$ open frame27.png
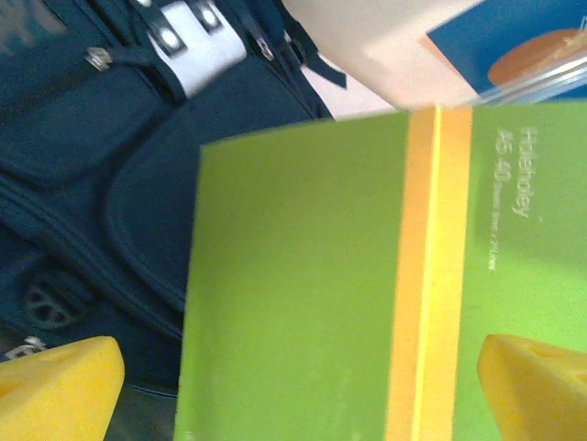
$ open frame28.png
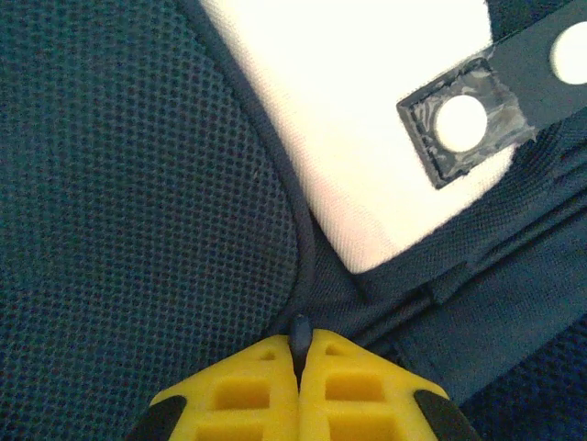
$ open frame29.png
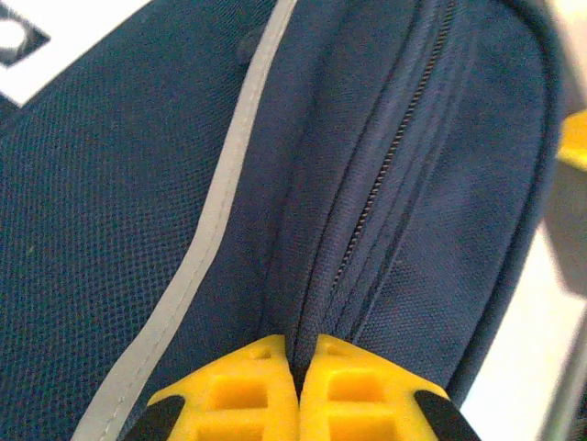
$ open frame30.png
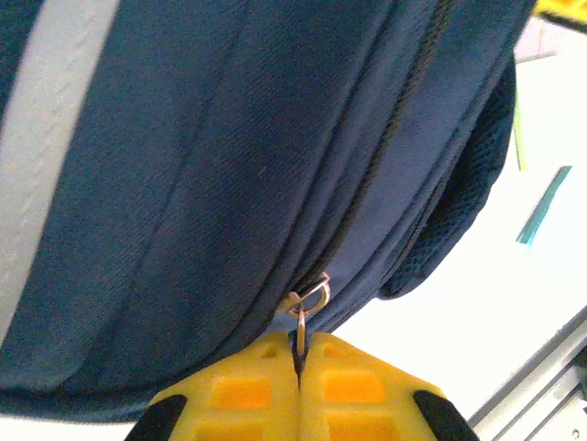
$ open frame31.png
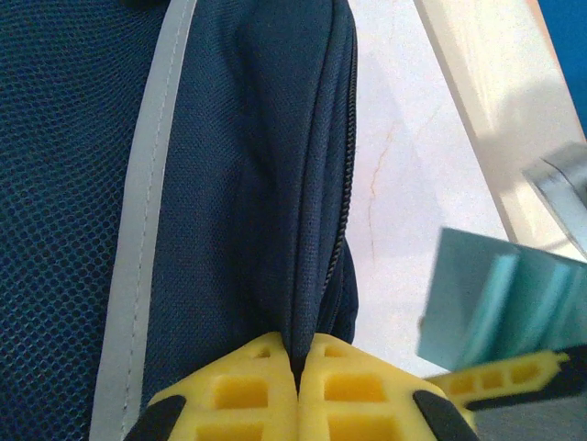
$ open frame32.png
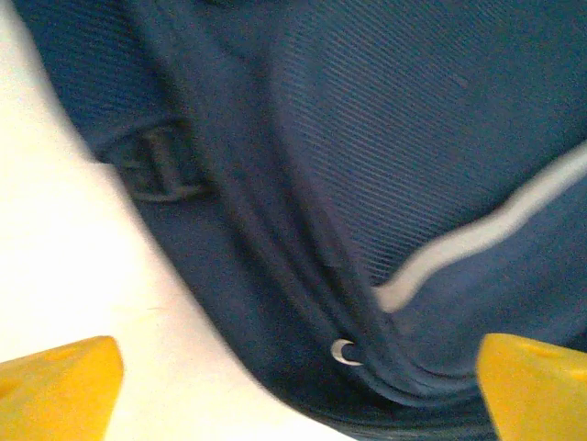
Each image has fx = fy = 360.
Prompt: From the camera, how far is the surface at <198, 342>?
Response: Roughly 18.8 centimetres

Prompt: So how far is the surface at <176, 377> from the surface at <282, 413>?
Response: Roughly 6.1 centimetres

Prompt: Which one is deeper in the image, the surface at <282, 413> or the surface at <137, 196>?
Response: The surface at <282, 413>

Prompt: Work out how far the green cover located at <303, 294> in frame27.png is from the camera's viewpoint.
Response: Roughly 14.7 centimetres

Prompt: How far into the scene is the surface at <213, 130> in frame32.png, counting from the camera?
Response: Roughly 13.4 centimetres

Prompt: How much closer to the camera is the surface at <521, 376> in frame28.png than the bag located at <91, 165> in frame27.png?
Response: 9.3 centimetres

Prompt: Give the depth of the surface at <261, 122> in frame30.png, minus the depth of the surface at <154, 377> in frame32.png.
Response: -11.1 centimetres

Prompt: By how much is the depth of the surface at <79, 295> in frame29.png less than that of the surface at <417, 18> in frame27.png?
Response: 39.4 centimetres

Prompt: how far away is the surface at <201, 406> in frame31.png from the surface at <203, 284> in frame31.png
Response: Roughly 3.5 centimetres

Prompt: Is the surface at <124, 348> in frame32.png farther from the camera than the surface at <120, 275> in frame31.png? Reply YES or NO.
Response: YES

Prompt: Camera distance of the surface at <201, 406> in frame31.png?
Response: Roughly 6.0 centimetres

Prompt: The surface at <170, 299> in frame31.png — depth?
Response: Roughly 8.7 centimetres

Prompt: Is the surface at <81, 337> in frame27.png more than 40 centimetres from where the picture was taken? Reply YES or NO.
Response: NO

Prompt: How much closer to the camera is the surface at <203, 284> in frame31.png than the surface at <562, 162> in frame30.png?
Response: 18.8 centimetres

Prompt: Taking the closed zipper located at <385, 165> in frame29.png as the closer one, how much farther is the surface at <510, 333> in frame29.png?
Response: Roughly 27.5 centimetres

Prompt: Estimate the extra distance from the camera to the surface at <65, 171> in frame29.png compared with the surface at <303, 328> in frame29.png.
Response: Roughly 5.4 centimetres

